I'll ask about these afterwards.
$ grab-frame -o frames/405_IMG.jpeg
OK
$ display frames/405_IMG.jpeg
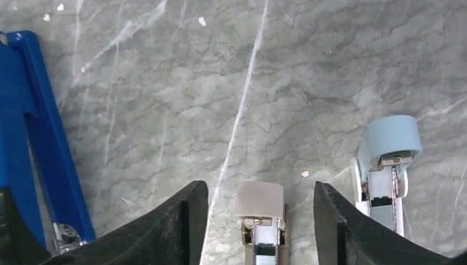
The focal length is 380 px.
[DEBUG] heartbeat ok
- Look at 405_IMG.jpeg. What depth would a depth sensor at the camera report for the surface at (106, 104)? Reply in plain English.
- The camera is separated from the surface at (106, 104) by 245 millimetres.
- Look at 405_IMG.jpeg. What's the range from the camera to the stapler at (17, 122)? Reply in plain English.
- From where the picture was taken, the stapler at (17, 122) is about 227 millimetres away.
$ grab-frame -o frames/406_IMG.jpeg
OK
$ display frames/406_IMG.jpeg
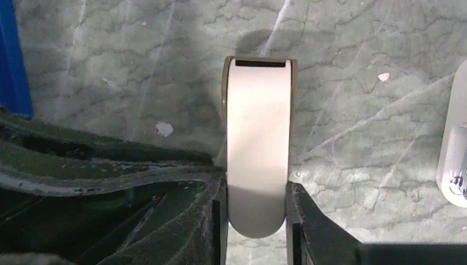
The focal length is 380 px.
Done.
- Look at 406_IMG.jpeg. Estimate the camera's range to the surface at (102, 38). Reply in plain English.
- The camera's distance to the surface at (102, 38) comes out to 167 millimetres.
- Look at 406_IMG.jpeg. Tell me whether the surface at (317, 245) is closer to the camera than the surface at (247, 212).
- yes
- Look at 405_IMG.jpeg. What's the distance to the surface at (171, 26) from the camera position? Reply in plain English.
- The estimated depth of the surface at (171, 26) from the camera is 229 millimetres.
